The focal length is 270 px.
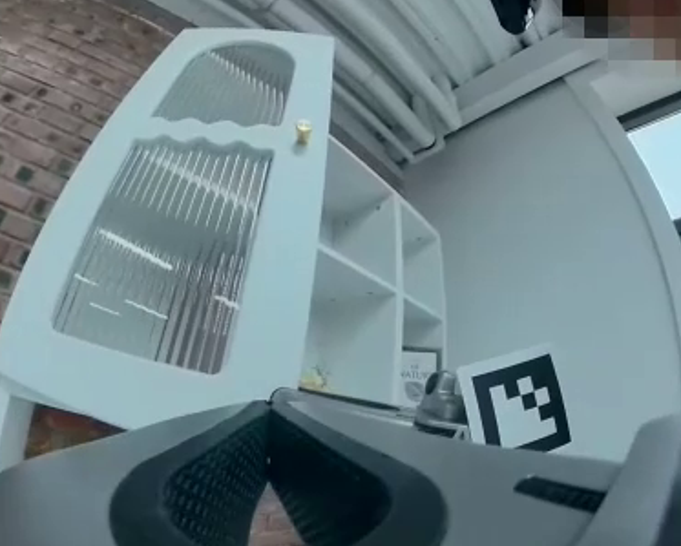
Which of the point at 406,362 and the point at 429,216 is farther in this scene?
the point at 429,216

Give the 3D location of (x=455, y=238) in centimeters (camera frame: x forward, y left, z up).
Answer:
(135.6, -56.2, 16.4)

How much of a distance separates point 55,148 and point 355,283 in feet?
2.65

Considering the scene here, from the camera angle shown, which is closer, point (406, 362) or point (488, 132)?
point (406, 362)

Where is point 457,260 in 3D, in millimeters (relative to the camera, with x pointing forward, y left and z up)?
(1314, -550, 57)

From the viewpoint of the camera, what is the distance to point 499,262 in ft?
3.88

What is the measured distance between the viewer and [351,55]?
3.137ft

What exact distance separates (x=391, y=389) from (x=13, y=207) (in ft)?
3.10

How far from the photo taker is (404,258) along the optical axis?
1047 millimetres

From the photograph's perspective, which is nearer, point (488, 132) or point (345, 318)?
point (345, 318)

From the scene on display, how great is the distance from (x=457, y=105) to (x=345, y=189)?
43.50 inches

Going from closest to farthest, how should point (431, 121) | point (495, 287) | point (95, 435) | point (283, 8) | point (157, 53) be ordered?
1. point (95, 435)
2. point (157, 53)
3. point (283, 8)
4. point (495, 287)
5. point (431, 121)

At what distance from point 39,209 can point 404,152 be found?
1535mm

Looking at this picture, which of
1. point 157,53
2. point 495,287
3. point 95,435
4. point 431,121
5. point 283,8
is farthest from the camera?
point 431,121

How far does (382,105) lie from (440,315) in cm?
93.0

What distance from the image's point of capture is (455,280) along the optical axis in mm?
1287

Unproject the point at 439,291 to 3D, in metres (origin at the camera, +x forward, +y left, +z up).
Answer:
(0.945, -0.332, -0.061)

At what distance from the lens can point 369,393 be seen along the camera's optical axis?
650mm

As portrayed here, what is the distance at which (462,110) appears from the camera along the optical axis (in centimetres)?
136.9

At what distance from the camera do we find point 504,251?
3.882ft

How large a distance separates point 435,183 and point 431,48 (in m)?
0.73

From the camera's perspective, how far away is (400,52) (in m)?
0.94

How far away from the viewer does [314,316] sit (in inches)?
31.09
